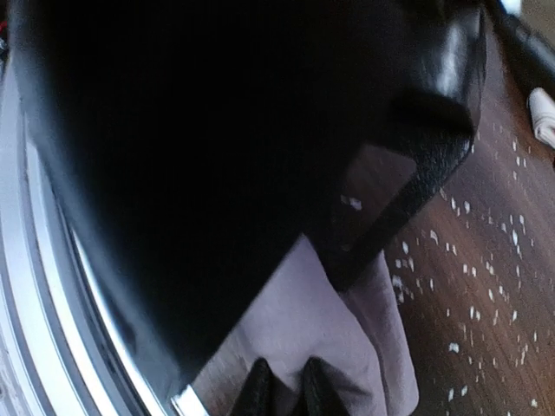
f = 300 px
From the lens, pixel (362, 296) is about 11.7 cm away.
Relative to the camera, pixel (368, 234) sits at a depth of 11.8 cm.
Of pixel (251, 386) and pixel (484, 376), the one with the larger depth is pixel (484, 376).
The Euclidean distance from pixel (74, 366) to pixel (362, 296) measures 14.2 cm.
